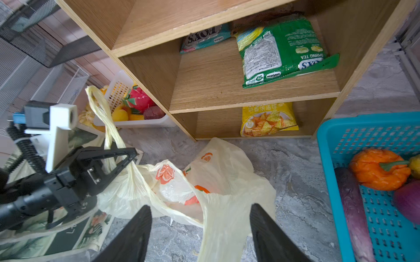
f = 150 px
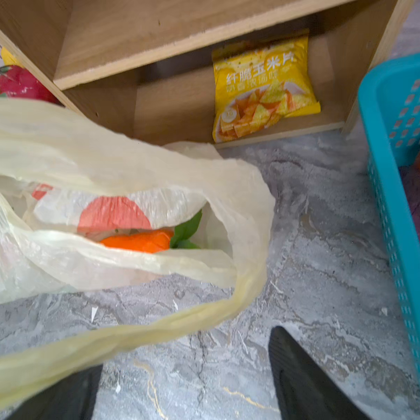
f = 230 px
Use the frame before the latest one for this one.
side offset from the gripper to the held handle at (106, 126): Left by 15 centimeters.
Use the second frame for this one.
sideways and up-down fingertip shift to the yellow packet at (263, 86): Right by 11 centimeters, up by 8 centimeters.
